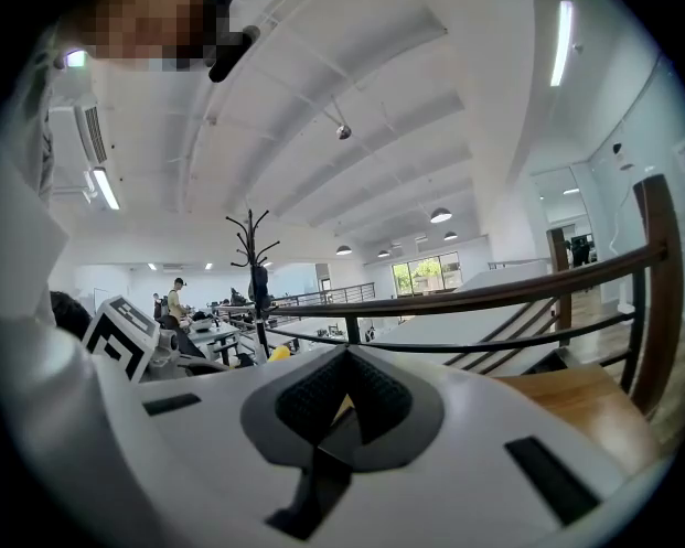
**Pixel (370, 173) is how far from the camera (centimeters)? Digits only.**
410.1

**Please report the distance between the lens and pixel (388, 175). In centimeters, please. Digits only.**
423.7

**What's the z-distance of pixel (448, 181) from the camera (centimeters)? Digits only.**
427.5

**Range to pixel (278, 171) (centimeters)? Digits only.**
351.8

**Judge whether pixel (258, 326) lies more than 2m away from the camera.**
no

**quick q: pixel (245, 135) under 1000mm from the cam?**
no

